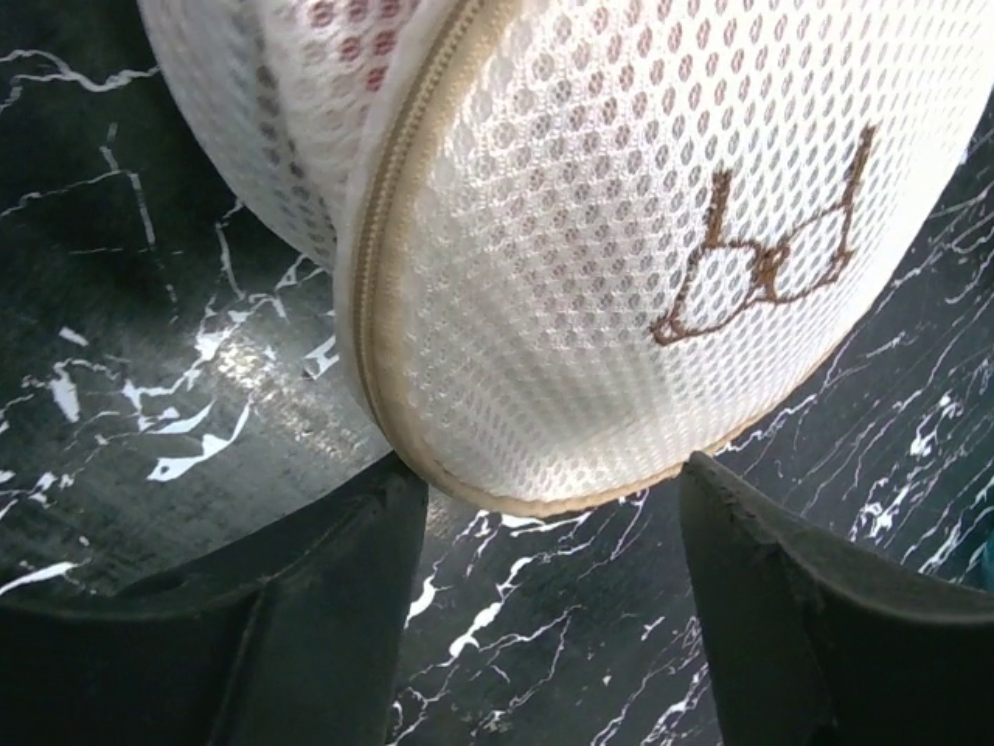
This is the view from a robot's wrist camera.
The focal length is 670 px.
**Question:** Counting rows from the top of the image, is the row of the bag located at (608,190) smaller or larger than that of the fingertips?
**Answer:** smaller

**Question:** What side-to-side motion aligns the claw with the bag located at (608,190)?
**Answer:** 0.9 cm to the right

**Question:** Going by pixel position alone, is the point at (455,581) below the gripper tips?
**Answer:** yes

